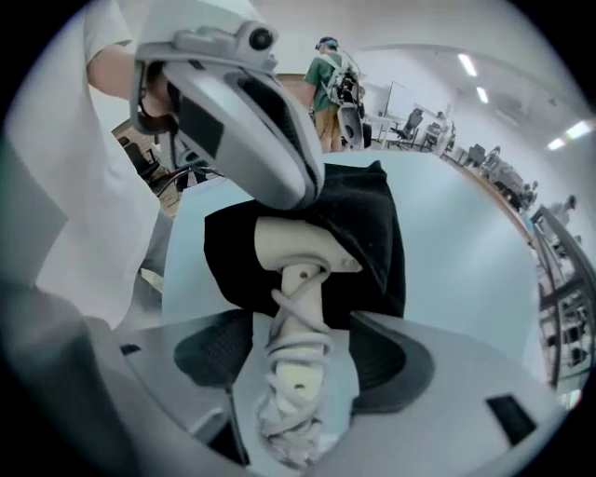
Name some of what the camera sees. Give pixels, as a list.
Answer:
- white hair dryer (299, 271)
- black cloth bag (372, 233)

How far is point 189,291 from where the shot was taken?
0.161 m

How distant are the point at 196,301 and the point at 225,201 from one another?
0.622ft

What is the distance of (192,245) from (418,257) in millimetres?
364

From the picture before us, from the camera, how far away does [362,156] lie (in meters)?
0.402

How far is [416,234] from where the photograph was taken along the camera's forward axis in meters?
0.205

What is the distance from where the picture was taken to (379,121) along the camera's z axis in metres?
2.286

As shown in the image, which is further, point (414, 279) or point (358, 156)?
point (358, 156)

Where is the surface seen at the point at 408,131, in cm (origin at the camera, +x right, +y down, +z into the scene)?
(273.8, -271.1, 247.0)

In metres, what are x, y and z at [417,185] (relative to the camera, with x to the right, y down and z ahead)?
(0.335, -0.153, 0.314)

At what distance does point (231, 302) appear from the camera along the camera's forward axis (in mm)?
157

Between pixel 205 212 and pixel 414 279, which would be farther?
pixel 205 212

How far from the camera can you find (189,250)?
0.198 m

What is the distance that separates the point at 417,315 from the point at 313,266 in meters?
0.152

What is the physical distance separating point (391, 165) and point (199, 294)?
23.02 inches

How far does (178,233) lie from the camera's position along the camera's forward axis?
0.216 m

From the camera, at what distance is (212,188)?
0.285 m
